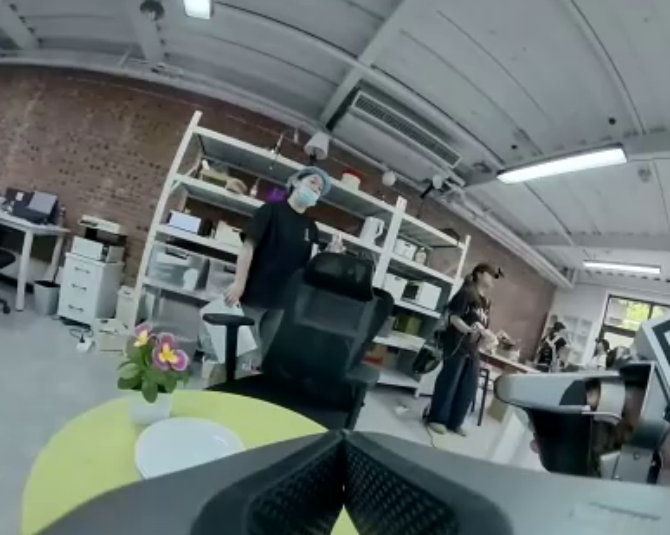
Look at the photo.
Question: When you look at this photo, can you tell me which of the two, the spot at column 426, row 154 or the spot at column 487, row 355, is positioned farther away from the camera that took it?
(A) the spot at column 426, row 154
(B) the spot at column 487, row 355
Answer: B

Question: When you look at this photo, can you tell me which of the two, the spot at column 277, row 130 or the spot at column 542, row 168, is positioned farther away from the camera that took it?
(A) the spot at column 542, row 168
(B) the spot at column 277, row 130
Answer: B

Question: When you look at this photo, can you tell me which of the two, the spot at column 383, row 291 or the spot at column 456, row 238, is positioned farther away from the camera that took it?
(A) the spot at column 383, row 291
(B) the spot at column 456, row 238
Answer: B

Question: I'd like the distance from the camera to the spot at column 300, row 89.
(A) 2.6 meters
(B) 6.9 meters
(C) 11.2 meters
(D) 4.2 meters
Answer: A

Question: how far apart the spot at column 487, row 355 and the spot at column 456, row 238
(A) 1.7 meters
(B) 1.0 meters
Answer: A

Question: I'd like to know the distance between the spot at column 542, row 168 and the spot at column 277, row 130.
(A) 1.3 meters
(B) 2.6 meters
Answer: B

